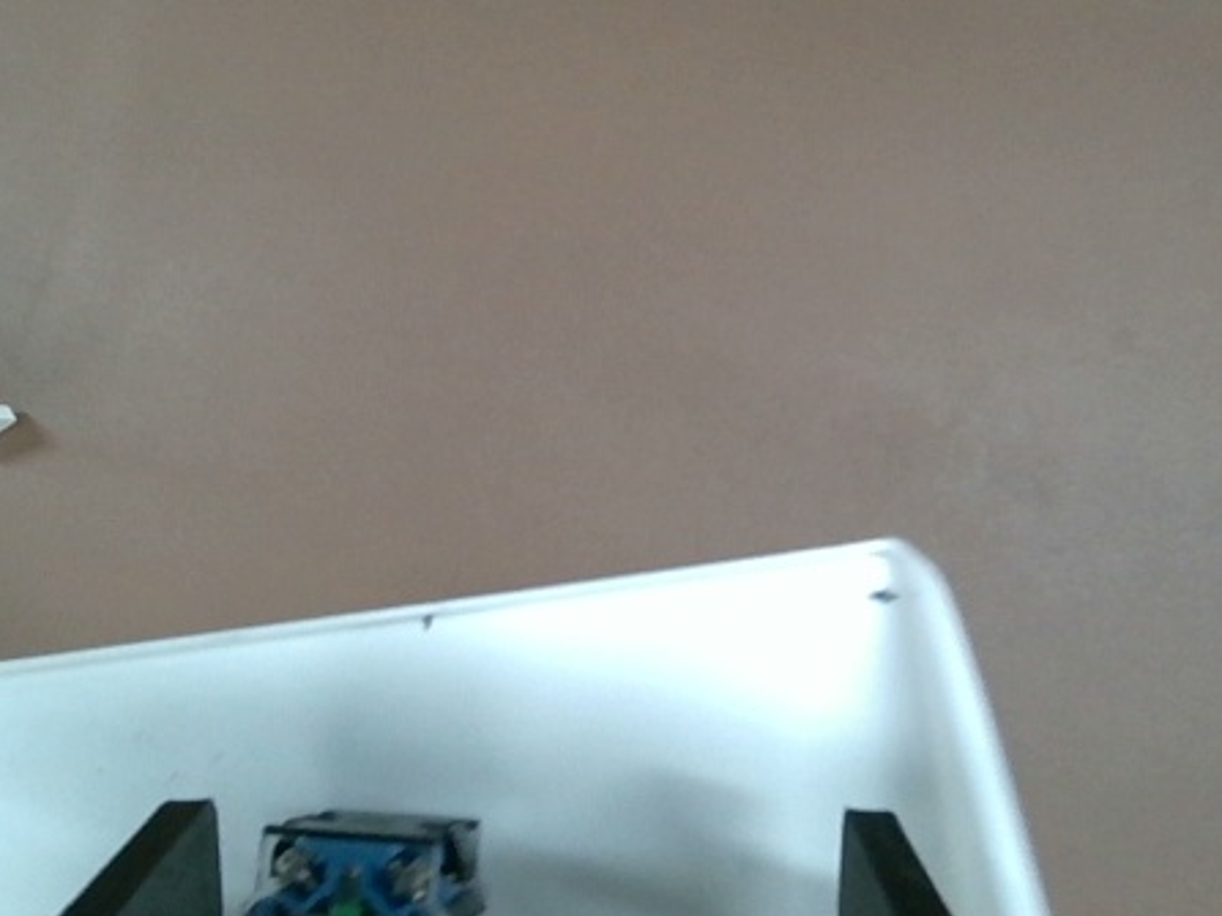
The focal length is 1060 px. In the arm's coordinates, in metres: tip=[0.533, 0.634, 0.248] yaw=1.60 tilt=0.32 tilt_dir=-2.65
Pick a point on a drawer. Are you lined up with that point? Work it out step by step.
Drawer: pixel (684, 712)
Spot straight below the gripper: (587, 786)
Error right in the picture ≈ 0.019 m
Error up in the picture ≈ 0.014 m
Picture right, in the arm's axes = (cos(yaw), sin(yaw)) = (cos(1.60), sin(1.60)) = (-0.029, 1.000)
Picture up, in the arm's axes = (-sin(yaw), cos(yaw)) = (-1.000, -0.029)
Move = error right * picture right + error up * picture up = 0.019 * (-0.029, 1.000) + 0.014 * (-1.000, -0.029) = (-0.015, 0.019) m
New position = tip + move = (0.533, 0.634) + (-0.015, 0.019) = (0.518, 0.653) m
Length of the move = sqrt((-0.015)^2 + 0.019^2) = 0.024 m
Lined up (within 0.02 m)? 0.024 >= 0.02, so no
